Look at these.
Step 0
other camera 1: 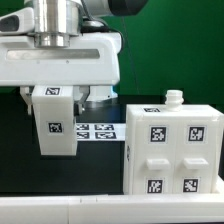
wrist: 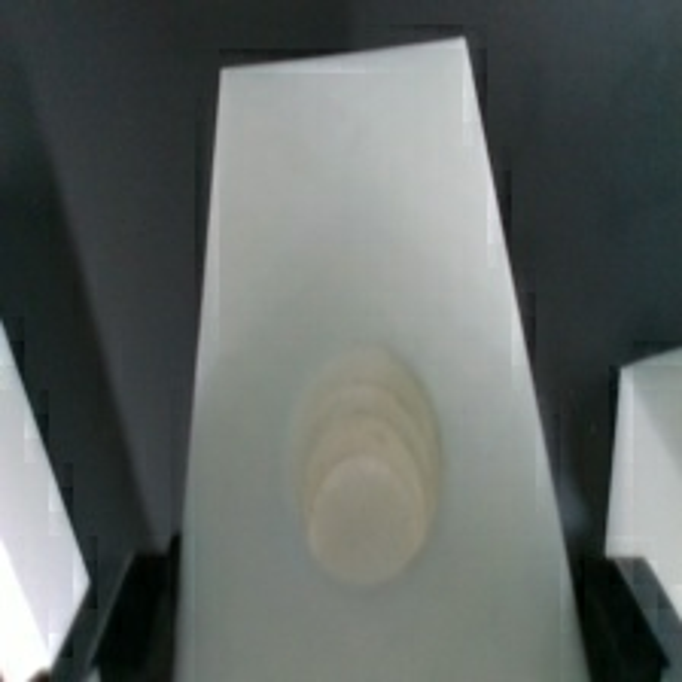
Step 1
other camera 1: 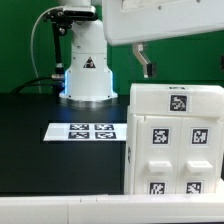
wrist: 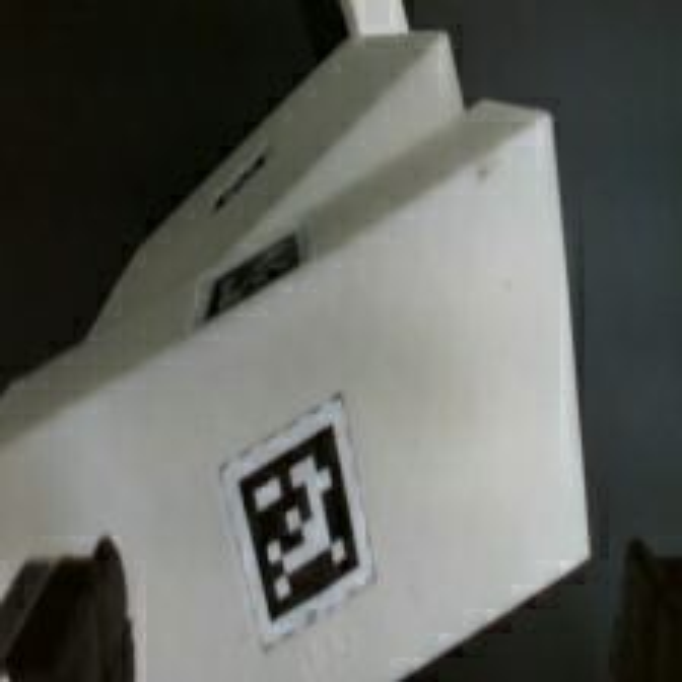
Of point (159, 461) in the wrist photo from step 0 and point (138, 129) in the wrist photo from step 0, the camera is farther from point (159, 461) in the wrist photo from step 0.
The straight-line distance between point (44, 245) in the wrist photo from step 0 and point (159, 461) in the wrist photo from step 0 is 6.2 cm.
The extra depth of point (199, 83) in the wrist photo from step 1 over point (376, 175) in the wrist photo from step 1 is 12.3 cm.
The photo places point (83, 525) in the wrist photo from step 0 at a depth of 20.4 cm.
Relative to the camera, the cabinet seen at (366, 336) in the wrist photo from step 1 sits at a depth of 9.4 cm.
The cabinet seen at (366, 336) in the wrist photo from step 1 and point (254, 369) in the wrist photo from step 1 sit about 2.2 cm from each other.
